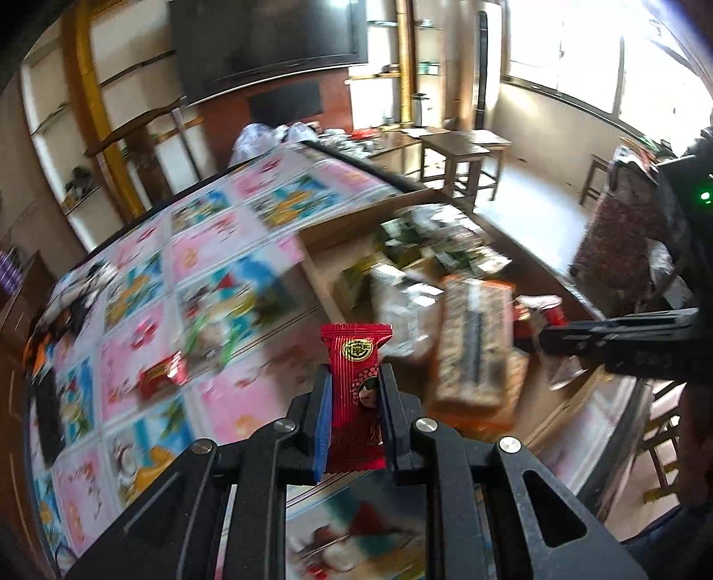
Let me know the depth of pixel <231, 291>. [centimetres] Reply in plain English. The range from the camera to pixel <231, 291> is 29.9 centimetres.
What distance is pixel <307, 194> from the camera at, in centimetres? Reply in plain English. Pixel <307, 194> lies at roughly 42.4 centimetres from the camera.
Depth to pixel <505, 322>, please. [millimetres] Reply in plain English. Pixel <505, 322> lies at roughly 189 millimetres from the camera.
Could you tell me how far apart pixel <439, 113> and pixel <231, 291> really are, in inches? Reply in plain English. Straight-line distance, pixel <439, 113> to pixel <231, 291>: 101.0 inches.
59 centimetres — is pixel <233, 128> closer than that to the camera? No
